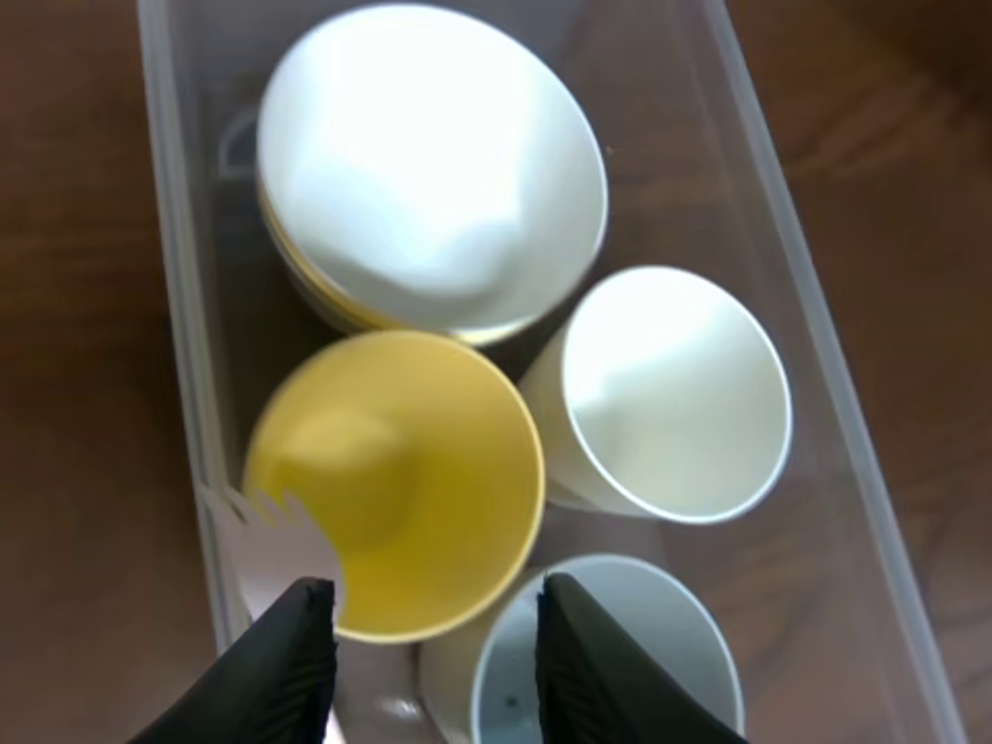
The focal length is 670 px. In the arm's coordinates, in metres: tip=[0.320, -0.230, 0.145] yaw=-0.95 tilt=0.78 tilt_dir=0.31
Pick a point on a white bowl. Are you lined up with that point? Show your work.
White bowl: at (430, 164)
Spot straight below the gripper: (288, 580)
Gap right in the picture ≈ 0.042 m
Gap up in the picture ≈ 0.159 m
Picture right, in the arm's axes = (cos(yaw), sin(yaw)) = (cos(-0.95), sin(-0.95)) = (0.582, -0.813)
Picture up, in the arm's axes = (-sin(yaw), cos(yaw)) = (0.813, 0.582)
Move = gap right × picture right + gap up × picture up = 0.042 × (0.582, -0.813) + 0.159 × (0.813, 0.582) = (0.154, 0.058) m
New position = tip + move = (0.320, -0.230) + (0.154, 0.058) = (0.474, -0.172) m
Distance to move = √(0.154² + 0.058²) = 0.165 m
Lined up (within 0.02 m)? 0.165 ≥ 0.02, so no
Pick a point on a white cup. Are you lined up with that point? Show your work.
White cup: at (656, 395)
Spot straight below the gripper: (288, 580)
Gap right in the picture ≈ 0.127 m
Gap up in the picture ≈ 0.067 m
Picture right, in the arm's axes = (cos(yaw), sin(yaw)) = (cos(-0.95), sin(-0.95)) = (0.582, -0.813)
Picture up, in the arm's axes = (-sin(yaw), cos(yaw)) = (0.813, 0.582)
Move = gap right × picture right + gap up × picture up = 0.127 × (0.582, -0.813) + 0.067 × (0.813, 0.582) = (0.128, -0.064) m
New position = tip + move = (0.320, -0.230) + (0.128, -0.064) = (0.448, -0.294) m
Distance to move = √(0.128² + (-0.064)²) = 0.143 m
Lined up (within 0.02 m)? 0.143 ≥ 0.02, so no
